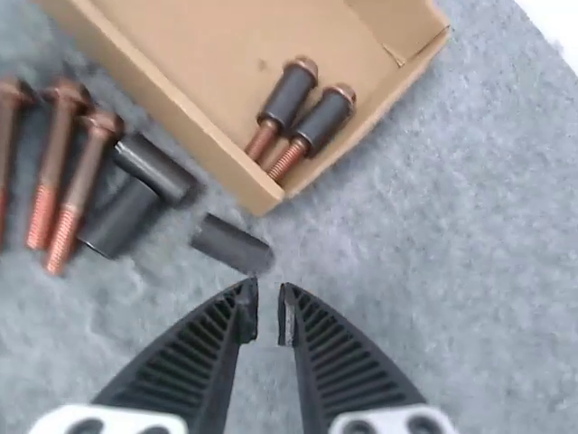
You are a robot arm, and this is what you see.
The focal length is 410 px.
Query: Check whether the distance from the camera to the point at column 316, row 273 is below 100 mm.
Result: no
Query: Check whether the distance from the camera to the point at column 265, row 62 is below 600 mm.
Result: yes
Query: Check whether the distance from the camera to the point at column 187, row 221 is below 80 mm.
Result: no
Query: Check whether the distance from the camera to the point at column 530, row 270 is below 200 mm.
Result: no
Query: Check whether the distance from the camera to the point at column 362, row 117 is below 500 mm.
Result: yes
Query: Check whether the distance from the camera to the point at column 124, row 297 is below 300 mm.
Result: yes
Query: If I'm looking through this camera, how far away is the point at column 138, row 264? Answer in a sentence.
Result: The scene depth at the point at column 138, row 264 is 181 mm.
Query: If you stretched a string from the point at column 530, row 270 straight to the point at column 187, row 221, how long would it be? Answer in a sentence.
Result: As the crow flies, the point at column 530, row 270 to the point at column 187, row 221 is 216 mm.
